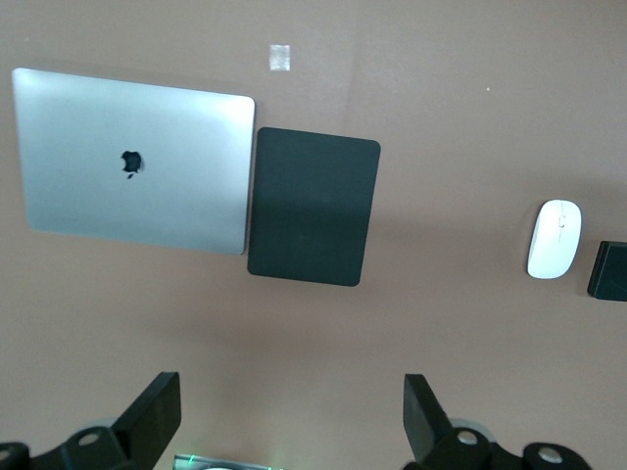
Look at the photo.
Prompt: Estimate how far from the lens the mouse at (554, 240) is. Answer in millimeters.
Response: Roughly 506 mm.

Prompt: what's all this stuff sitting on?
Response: It's sitting on a plain, smooth beige-brown surface.

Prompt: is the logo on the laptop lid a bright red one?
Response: No, the logo on the lid is dark, close to black.

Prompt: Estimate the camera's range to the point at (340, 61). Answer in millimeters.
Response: Roughly 468 mm.

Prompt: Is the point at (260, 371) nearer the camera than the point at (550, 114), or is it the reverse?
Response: The point at (550, 114).

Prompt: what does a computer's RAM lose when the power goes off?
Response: It loses whatever data it was holding, since ordinary RAM is volatile.

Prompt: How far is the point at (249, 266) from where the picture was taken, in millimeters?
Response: Roughly 545 mm.

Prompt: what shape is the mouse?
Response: It's an elongated oval with rounded ends.

